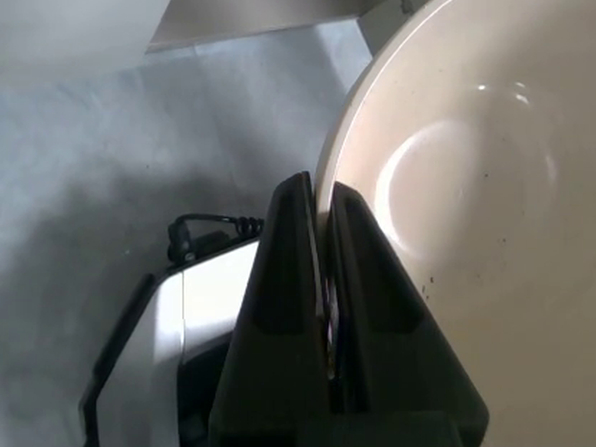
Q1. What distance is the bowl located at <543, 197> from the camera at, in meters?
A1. around 0.172 m

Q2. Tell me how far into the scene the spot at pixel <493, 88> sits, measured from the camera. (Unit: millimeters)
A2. around 160 mm

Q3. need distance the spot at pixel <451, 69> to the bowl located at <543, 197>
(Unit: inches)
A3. around 2.4 in

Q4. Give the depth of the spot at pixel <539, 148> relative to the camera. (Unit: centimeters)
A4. around 16.8 cm

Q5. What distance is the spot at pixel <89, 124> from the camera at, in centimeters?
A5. around 66.7 cm

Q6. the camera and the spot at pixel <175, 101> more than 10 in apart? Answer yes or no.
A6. yes

